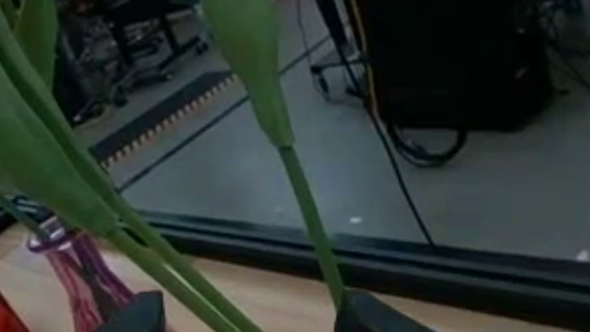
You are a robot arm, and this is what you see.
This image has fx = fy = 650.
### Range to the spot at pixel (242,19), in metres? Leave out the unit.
0.159

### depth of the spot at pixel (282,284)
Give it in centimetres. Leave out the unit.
46.9

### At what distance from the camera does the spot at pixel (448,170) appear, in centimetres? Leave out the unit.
232.6

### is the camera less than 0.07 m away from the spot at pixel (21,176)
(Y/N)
N

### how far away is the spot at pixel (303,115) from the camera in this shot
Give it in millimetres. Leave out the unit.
3129

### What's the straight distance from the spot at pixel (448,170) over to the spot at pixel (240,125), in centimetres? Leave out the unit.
124.8

